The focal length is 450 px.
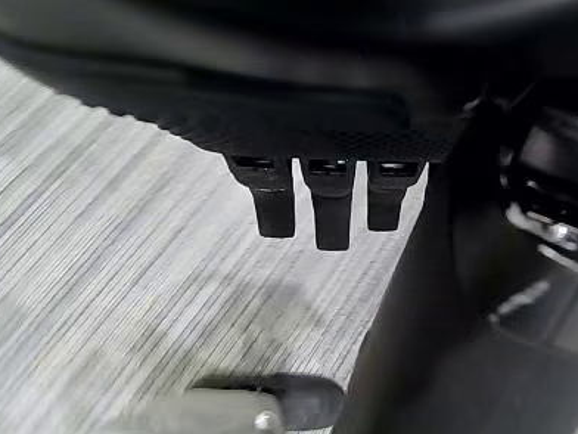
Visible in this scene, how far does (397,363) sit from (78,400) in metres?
0.573

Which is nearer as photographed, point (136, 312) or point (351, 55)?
point (351, 55)

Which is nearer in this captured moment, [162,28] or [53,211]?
[162,28]

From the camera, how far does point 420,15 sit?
0.164 feet

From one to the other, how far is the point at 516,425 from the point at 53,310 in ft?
1.960

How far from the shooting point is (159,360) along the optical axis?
58.1cm

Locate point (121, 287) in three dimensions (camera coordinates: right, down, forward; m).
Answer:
(-0.196, 0.086, 0.595)

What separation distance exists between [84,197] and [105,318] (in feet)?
0.489

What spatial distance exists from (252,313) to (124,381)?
0.161 m

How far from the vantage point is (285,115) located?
7.0cm

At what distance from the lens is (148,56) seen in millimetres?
61

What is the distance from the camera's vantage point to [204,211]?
0.628 metres

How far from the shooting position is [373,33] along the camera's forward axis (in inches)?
2.06

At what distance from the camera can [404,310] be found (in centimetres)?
8.3

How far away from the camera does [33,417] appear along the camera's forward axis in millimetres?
559

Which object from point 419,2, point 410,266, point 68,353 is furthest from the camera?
point 68,353

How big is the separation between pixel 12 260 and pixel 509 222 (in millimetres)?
628

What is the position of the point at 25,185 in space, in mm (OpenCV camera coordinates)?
(-301, -35, 609)

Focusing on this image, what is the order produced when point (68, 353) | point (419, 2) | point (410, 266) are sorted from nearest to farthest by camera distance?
point (419, 2), point (410, 266), point (68, 353)

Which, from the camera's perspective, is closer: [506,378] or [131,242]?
[506,378]

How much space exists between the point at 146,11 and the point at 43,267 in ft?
1.975

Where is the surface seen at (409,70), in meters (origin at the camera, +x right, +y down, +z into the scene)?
(0.015, -0.018, 0.056)

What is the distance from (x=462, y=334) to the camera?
2.77 inches
